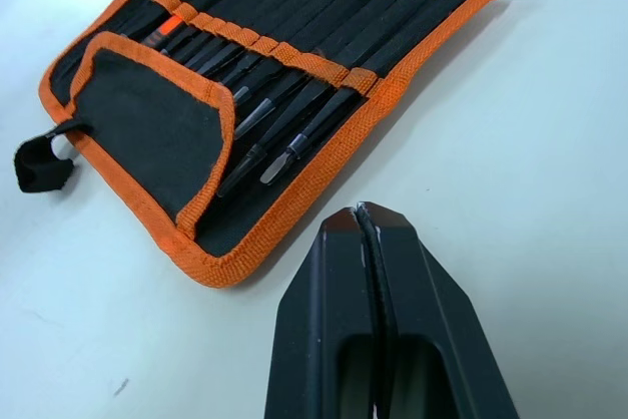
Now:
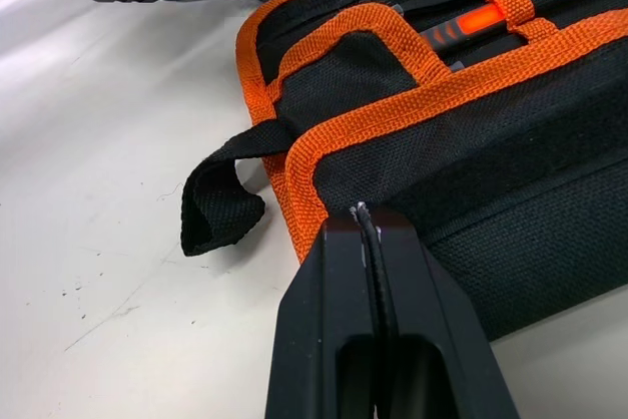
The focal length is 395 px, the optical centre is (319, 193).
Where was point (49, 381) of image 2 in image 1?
out of view
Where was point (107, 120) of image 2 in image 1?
out of view
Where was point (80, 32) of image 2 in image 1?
out of view
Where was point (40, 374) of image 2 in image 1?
out of view
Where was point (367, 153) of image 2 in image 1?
[128, 133]
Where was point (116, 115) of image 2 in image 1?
out of view
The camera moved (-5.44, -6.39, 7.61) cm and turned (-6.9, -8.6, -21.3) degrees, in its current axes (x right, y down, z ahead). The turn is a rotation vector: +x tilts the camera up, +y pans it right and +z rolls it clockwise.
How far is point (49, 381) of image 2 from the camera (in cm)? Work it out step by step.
Same point in image 1: out of view, so can't triangulate
Depth by eye ≈ 11.2 cm
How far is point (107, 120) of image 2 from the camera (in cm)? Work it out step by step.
Same point in image 1: out of view, so can't triangulate
Depth by eye ≈ 17.4 cm
